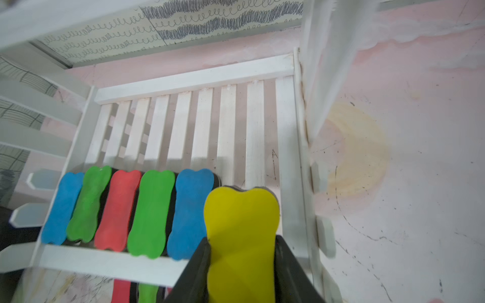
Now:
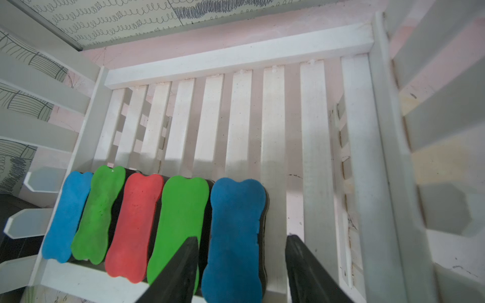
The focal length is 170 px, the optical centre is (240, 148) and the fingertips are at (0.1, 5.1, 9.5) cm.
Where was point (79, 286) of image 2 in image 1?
[73, 263]
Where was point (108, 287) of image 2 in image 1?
[97, 260]
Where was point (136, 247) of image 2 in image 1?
[119, 225]
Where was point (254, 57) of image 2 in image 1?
[213, 79]
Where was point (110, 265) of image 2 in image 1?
[98, 240]
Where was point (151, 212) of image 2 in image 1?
[131, 198]
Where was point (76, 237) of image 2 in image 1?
[70, 223]
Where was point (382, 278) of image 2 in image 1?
[293, 231]
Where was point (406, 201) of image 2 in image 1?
[304, 177]
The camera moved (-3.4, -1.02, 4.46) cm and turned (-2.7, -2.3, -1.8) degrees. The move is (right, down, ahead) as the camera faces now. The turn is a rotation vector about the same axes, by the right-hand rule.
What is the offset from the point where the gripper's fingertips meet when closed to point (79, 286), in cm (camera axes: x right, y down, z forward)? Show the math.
Match in image 1: (73, 263)
Lens distortion: small
With the camera's turn undone = (73, 263) rotated by (2.7, 2.3, 1.8) degrees = (87, 243)
Shift in y = 243 - 286 = -43 px
Pixels from centre = 243 - 148 = 95 px
Depth = (focal length * move down - pixels from centre * move ahead) / shift = (170 * (-1.02) - 95 * 4.46) / (-43) = (-173.4 - 423.7) / (-43) = -597.1 / (-43) = 13.9 cm
Right of the camera ≈ -13.2 cm
Down from the camera ≈ 10.6 cm
From the fingertips = (right, down, depth) - fingertips = (-13.2, 10.6, 13.9) - (0.1, 5.1, 9.5) = (-13.3, 5.5, 4.4) cm
Between the fingers? no
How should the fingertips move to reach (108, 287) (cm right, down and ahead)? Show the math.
Match in image 1: (97, 260)
Lens distortion: small
With the camera's turn undone = (97, 260) rotated by (2.7, 2.3, 1.8) degrees = (109, 241)
Shift in y = 241 - 287 = -46 px
Pixels from centre = 241 - 148 = 93 px
Depth = (focal length * move down - pixels from centre * move ahead) / shift = (170 * (-1.02) - 93 * 4.46) / (-46) = (-173.4 - 414.78) / (-46) = -588.18 / (-46) = 12.8 cm
Right of the camera ≈ -9.9 cm
Down from the camera ≈ 9.8 cm
From the fingertips = (right, down, depth) - fingertips = (-9.9, 9.8, 12.8) - (0.1, 5.1, 9.5) = (-10.0, 4.7, 3.3) cm
Between the fingers? no
